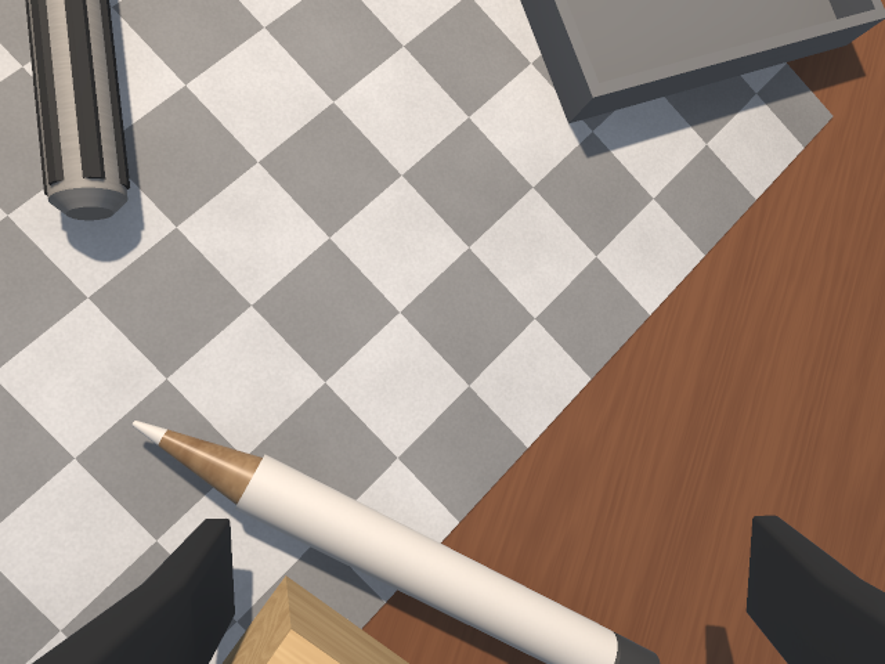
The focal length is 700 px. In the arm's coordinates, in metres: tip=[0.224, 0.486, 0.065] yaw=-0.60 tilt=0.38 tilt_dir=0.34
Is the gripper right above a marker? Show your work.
Marker: at (398, 555)
Spot straight below the gripper: (456, 546)
Gap right in the picture ≈ -0.016 m
Gap up in the picture ≈ 0.001 m
Picture right, in the arm's axes = (cos(yaw), sin(yaw)) = (cos(-0.60), sin(-0.60)) = (0.825, -0.565)
Picture up, in the arm's axes = (-sin(yaw), cos(yaw)) = (0.565, 0.825)
Move = gap right × picture right + gap up × picture up = -0.016 × (0.825, -0.565) + 0.001 × (0.565, 0.825) = (-0.013, 0.010) m
Goal = tip + move = (0.224, 0.486) + (-0.013, 0.010) = (0.211, 0.496) m
Distance to move = √((-0.013)² + 0.010²) = 0.016 m
Lined up (within 0.02 m)? 0.016 < 0.02, so yes
